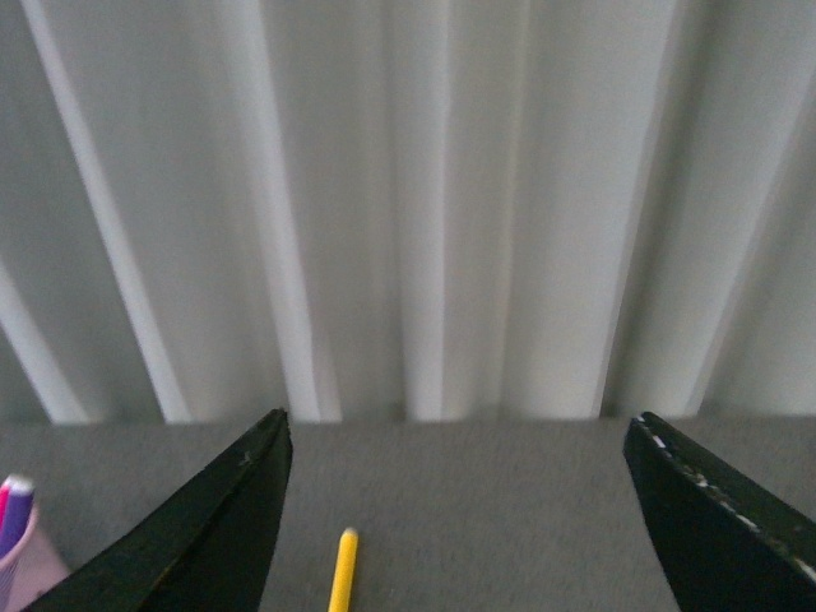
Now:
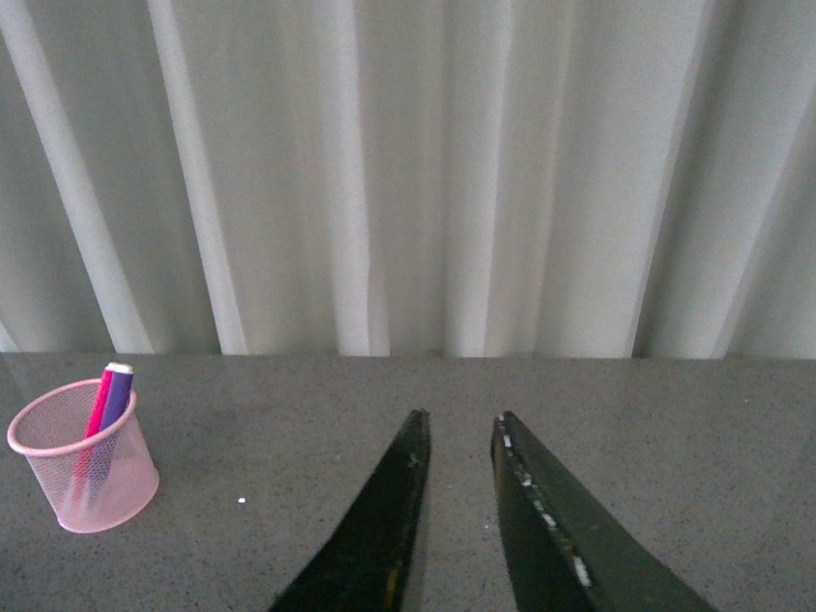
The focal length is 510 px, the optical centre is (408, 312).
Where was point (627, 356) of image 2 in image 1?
[595, 416]
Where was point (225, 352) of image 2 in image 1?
[167, 420]
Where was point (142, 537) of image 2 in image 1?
out of view
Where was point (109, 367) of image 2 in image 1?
[5, 485]
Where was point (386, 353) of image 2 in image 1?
[339, 420]
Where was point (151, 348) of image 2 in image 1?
[86, 418]
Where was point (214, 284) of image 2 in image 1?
[148, 354]
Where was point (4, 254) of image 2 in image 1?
out of view
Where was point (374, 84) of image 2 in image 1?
[303, 148]
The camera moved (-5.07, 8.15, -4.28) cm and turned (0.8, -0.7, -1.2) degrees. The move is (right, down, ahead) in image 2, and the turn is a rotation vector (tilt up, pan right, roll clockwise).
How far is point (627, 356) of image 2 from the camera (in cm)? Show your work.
Same point in image 1: (595, 416)
Lens distortion: small
Corrected for the turn = (595, 416) rotated by (-0.8, 0.7, 1.2) degrees = (600, 428)
Parallax in y = 428 - 356 = 72 px
Pixels from centre = 428 - 312 = 116 px
Depth = (focal length * move down - pixels from centre * move ahead) / parallax = (510 * 8.15 - 116 * (-4.28)) / 72 = (4156.5 - (-496.48)) / 72 = 4652.98 / 72 = 64.6 cm
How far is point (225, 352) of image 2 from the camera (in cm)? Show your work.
Same point in image 1: (167, 420)
Lens distortion: small
Corrected for the turn = (167, 420) rotated by (-0.8, 0.7, 1.2) degrees = (172, 422)
Parallax in y = 422 - 352 = 70 px
Pixels from centre = 422 - 312 = 110 px
Depth = (focal length * move down - pixels from centre * move ahead) / parallax = (510 * 8.15 - 110 * (-4.28)) / 70 = (4156.5 - (-470.8)) / 70 = 4627.3 / 70 = 66.1 cm
